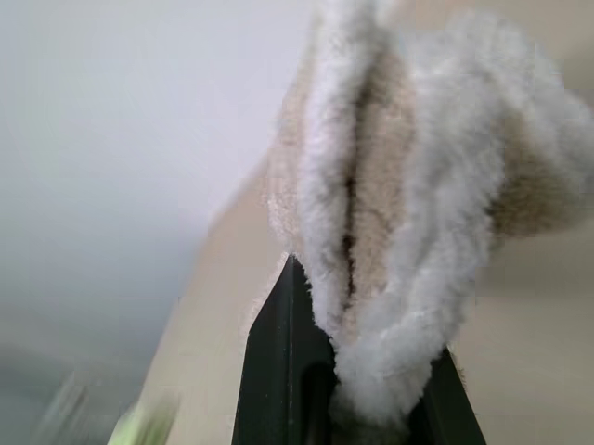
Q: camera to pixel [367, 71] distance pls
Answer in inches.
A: It's about 2.3 in away.
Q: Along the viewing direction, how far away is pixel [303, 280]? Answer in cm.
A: That's 6.4 cm.
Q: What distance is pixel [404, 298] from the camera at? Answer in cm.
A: The depth is 5.6 cm.
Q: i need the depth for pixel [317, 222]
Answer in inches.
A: Approximately 2.3 in.
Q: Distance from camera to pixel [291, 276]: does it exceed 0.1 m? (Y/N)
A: N
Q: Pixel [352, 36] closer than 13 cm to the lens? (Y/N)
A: Y
